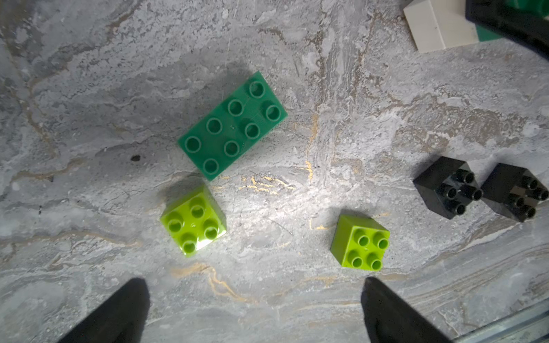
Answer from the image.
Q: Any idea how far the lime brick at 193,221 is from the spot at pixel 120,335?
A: about 2.6 inches
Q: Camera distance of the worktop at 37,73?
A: about 4.8 inches
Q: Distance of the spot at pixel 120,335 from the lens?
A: about 3.2 inches
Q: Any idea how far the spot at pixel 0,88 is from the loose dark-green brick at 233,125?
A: about 5.3 inches
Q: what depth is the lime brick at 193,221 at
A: about 5.6 inches
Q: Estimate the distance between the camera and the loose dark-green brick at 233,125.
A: about 5.3 inches
